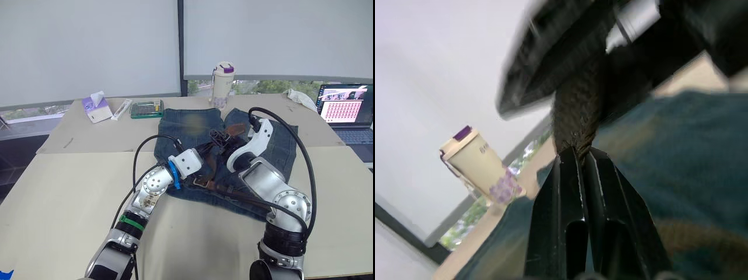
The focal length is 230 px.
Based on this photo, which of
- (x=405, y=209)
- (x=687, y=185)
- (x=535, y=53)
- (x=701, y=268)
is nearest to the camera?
(x=535, y=53)

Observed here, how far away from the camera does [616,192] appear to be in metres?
0.068

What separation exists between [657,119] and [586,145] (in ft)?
1.019

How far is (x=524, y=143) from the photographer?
85.1 cm

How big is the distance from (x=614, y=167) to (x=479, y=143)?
407 millimetres

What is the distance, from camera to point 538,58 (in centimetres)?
8.3

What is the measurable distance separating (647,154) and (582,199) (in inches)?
10.33

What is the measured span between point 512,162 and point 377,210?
1.292ft

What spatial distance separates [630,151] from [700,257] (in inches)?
7.31

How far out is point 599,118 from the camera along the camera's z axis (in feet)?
0.319

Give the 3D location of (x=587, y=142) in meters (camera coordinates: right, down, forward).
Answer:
(0.011, 0.001, 0.093)

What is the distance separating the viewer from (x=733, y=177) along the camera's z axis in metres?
0.201

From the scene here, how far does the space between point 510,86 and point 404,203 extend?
0.696 metres

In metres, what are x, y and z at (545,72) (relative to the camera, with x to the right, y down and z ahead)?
(-0.006, -0.026, 0.090)

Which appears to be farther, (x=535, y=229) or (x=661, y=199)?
(x=661, y=199)

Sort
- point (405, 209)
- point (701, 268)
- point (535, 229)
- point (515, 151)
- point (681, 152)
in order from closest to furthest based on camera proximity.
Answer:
1. point (535, 229)
2. point (701, 268)
3. point (681, 152)
4. point (405, 209)
5. point (515, 151)

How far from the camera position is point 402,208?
618mm

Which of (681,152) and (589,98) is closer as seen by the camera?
(589,98)

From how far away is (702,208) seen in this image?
194 mm

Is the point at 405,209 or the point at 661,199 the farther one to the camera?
the point at 405,209

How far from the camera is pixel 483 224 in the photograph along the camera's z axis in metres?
0.482

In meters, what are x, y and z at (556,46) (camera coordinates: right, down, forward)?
(-0.002, -0.033, 0.080)

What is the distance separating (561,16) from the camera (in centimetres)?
7.2
